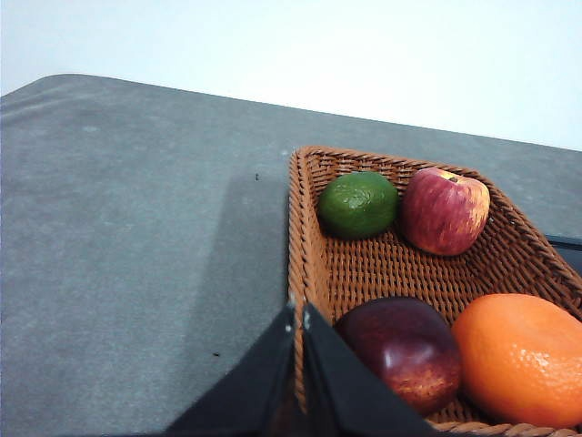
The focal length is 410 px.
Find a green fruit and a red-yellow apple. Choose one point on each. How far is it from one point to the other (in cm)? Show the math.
Green fruit: pixel (358, 202), depth ≈ 33.7 cm
Red-yellow apple: pixel (446, 204), depth ≈ 33.2 cm
Difference across the image ≈ 6.9 cm
Depth difference = 33.7 - 33.2 = 0.5 cm
Total distance = sqrt(difference across the image^2 + depth difference^2) = sqrt(6.9^2 + 0.5^2) = 6.9 cm
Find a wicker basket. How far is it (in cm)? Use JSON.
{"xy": [336, 275], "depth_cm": 32.2}
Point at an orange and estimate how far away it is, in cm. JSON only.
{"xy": [520, 341], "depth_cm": 21.0}
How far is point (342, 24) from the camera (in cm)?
64.7
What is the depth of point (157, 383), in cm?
23.3
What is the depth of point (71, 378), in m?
0.227
